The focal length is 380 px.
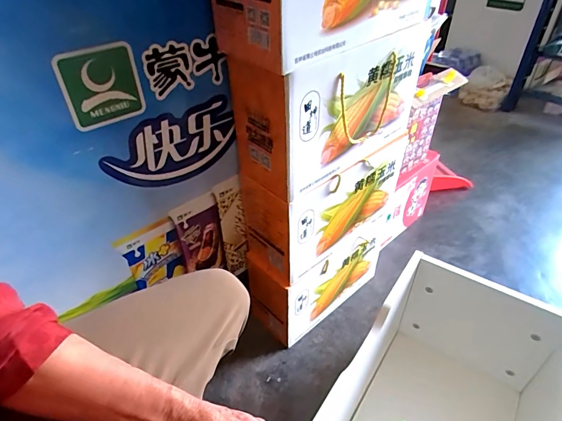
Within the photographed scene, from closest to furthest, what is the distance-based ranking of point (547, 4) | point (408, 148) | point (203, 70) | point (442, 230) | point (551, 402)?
point (203, 70), point (551, 402), point (408, 148), point (442, 230), point (547, 4)

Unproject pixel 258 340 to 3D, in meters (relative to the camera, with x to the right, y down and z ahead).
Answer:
(-0.055, 0.319, 0.923)

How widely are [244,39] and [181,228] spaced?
34.5cm

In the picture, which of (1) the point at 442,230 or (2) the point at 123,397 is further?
(1) the point at 442,230

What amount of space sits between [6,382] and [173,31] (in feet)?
1.44

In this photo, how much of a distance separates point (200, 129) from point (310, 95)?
194mm

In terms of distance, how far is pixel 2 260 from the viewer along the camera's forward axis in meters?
0.49

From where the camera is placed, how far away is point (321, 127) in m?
0.58

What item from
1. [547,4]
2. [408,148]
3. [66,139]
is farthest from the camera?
[547,4]

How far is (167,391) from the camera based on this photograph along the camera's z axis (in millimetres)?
334

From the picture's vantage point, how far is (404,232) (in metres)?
1.19

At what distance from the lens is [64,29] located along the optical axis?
0.42 metres

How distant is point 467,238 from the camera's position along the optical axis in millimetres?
1145

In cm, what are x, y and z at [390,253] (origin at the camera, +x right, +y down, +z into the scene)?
(32.6, 12.7, 112.0)

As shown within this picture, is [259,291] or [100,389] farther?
[259,291]

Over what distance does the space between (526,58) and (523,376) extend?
1461 mm

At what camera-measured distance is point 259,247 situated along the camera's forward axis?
2.598 feet

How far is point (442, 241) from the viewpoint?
113.7 cm

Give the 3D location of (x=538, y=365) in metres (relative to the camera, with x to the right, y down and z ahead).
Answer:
(0.479, 0.288, 0.700)

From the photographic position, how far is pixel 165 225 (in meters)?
0.65

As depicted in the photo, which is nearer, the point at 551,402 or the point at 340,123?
the point at 340,123

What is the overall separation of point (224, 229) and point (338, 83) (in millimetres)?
361

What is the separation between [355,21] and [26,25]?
397mm
